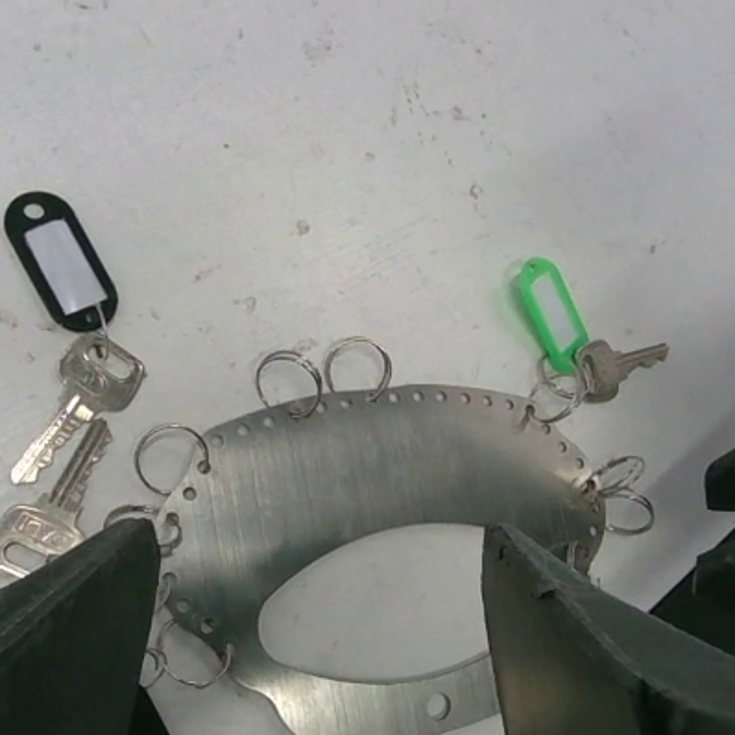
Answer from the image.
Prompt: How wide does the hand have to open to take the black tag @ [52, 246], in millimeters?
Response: 22 mm

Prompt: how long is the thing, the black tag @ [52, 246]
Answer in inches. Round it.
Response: 2 in

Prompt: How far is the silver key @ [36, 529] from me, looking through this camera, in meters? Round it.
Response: 0.23 m

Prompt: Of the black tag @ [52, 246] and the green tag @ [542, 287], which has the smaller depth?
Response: the black tag

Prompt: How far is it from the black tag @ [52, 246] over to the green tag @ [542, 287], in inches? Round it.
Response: 7 in

